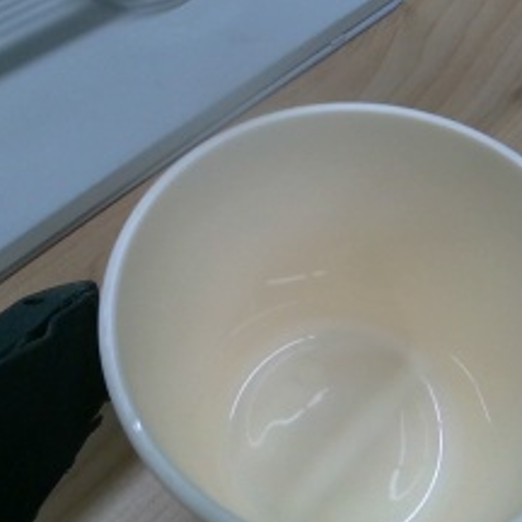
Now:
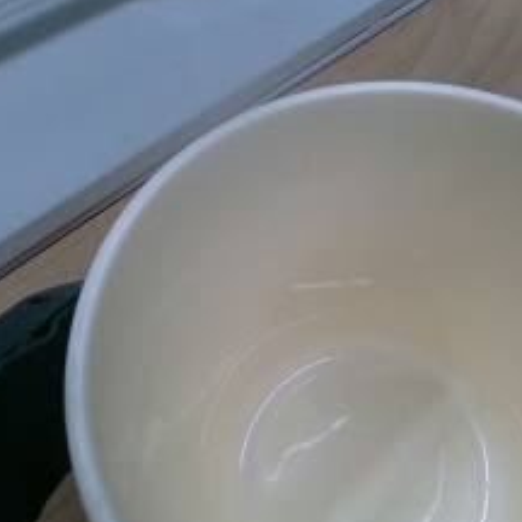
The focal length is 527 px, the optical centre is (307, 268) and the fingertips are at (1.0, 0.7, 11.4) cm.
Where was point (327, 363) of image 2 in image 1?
[301, 343]
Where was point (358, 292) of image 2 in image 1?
[325, 282]
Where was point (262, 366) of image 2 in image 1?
[245, 344]
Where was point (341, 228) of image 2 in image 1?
[308, 222]
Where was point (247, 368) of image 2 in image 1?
[232, 346]
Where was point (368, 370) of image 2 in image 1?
[337, 346]
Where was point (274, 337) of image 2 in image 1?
[254, 319]
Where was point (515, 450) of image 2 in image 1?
[463, 406]
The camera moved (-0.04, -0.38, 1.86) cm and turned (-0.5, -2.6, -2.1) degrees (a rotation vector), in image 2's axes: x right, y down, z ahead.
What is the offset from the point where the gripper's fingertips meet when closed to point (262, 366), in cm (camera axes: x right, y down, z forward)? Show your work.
Match in image 1: (245, 344)
Lens distortion: small
With the camera's turn undone = (245, 344) rotated by (0.5, 2.6, 2.1) degrees = (267, 337)
Disparity in y = 337 - 366 = -29 px
Pixels from centre = 337 - 268 = 69 px
Depth = (focal length * move down - pixels from centre * move ahead) / disparity = (527 * (-0.38) - 69 * 1.86) / (-29) = (-200.26 - 128.34) / (-29) = -328.6 / (-29) = 11.3 cm
Right of the camera = (x - centre x) * depth / focal length = (262 - 307) * 11.3 / 527 = -1.0 cm
Down from the camera = (y - centre y) * depth / focal length = (366 - 268) * 11.3 / 527 = 2.1 cm
Offset = (right, down, depth) - fingertips = (-1.0, 2.1, 11.3) - (1.0, 0.7, 11.4) = (-2.0, 1.4, -0.1) cm
Is that point where the fingertips would close? maybe
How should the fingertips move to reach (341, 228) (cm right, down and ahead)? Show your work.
Match in image 1: (308, 222)
Lens distortion: small
With the camera's turn undone = (308, 222) rotated by (0.5, 2.6, 2.1) degrees = (334, 218)
Disparity in y = 218 - 228 = -10 px
Pixels from centre = 218 - 268 = -50 px
Depth = (focal length * move down - pixels from centre * move ahead) / disparity = (527 * (-0.38) - (-50) * 1.86) / (-10) = (-200.26 - (-93)) / (-10) = -107.26 / (-10) = 10.7 cm
Right of the camera = (x - centre x) * depth / focal length = (341 - 307) * 10.7 / 527 = 0.7 cm
Down from the camera = (y - centre y) * depth / focal length = (228 - 268) * 10.7 / 527 = -0.8 cm
Offset = (right, down, depth) - fingertips = (0.7, -0.8, 10.7) - (1.0, 0.7, 11.4) = (-0.3, -1.5, -0.7) cm
Is that point where the fingertips would close? maybe
